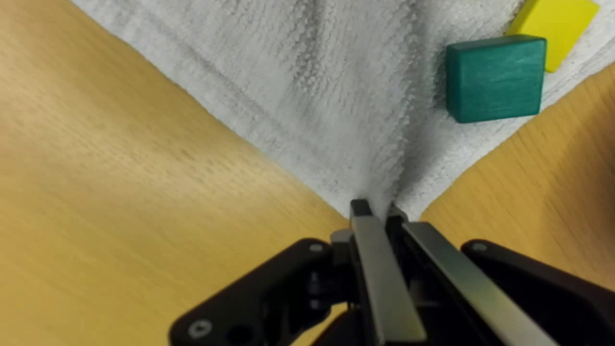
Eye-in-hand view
> Does the spot at pixel (177,211) lie beyond 40 centimeters of the camera? Yes or no?
No.
> Is the camera more than 30 centimeters away from the spot at pixel (361,206)? Yes or no?
No.
> What is the distance between the spot at pixel (153,43) and the spot at pixel (361,206), measured point to point?
12.6 centimeters.
> depth of the spot at pixel (595,199)
21.5 centimeters.
> How far away does the spot at pixel (26,153) sit from the point where this was shot?
20.0 centimeters.
> Distance between the spot at pixel (177,211) and the spot at pixel (595,199) please
25.6 centimeters.
> Can you tell if the spot at pixel (292,161) is more than 9.9 centimeters away from the camera? Yes or no?
Yes.
